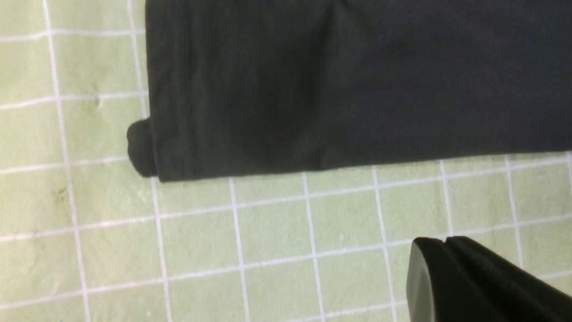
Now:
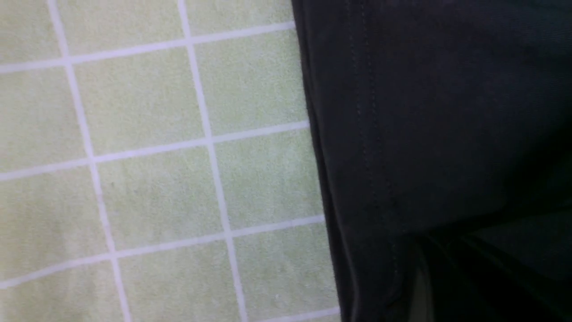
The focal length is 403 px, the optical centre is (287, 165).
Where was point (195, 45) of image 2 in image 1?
out of view
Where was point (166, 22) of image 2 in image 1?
out of view
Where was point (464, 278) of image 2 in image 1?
on the gripper
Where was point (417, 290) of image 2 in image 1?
on the gripper
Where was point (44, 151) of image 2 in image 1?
out of view
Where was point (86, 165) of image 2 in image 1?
out of view
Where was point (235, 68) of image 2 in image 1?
out of view
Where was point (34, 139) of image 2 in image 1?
out of view
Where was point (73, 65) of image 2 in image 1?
out of view
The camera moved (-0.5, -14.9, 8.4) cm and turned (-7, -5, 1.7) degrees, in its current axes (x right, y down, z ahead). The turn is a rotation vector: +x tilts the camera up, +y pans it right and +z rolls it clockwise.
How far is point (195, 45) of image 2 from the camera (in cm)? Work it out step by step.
Match in image 1: out of view, so can't triangulate
Depth ≈ 15.8 cm
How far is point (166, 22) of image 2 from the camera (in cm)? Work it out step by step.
Match in image 1: out of view, so can't triangulate
Depth ≈ 15.7 cm
